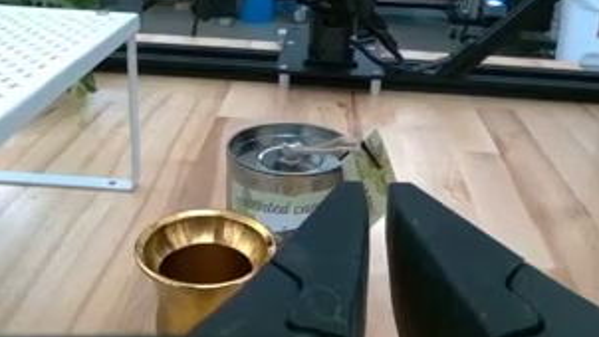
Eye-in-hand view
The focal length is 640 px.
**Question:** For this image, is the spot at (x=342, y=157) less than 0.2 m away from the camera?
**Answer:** Nope

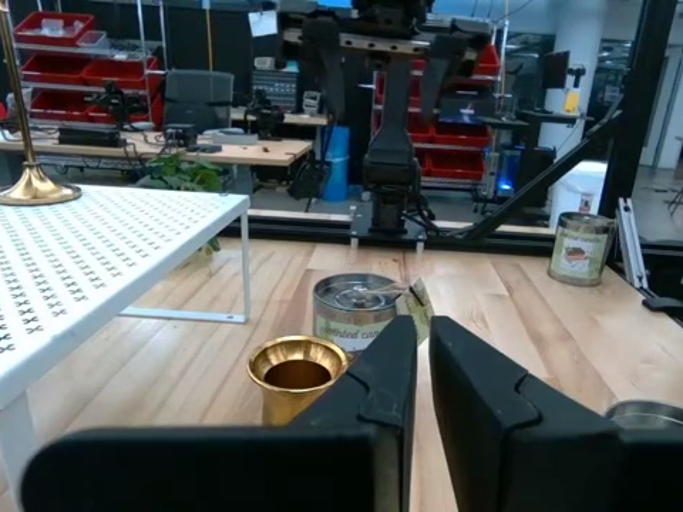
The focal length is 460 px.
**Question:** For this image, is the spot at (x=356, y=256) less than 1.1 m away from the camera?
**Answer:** Yep

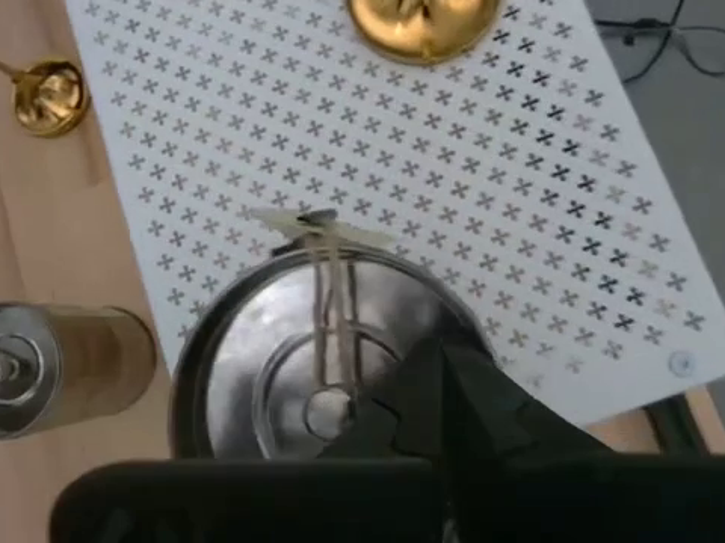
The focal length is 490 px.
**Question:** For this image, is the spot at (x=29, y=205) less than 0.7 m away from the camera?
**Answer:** Yep

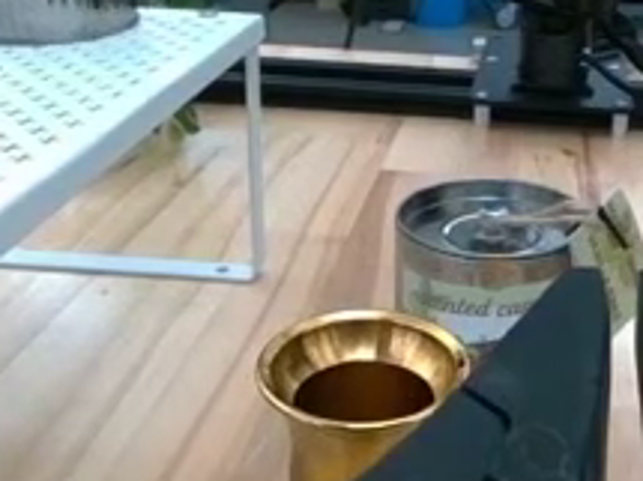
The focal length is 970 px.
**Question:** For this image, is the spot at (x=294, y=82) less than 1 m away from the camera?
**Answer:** Yep

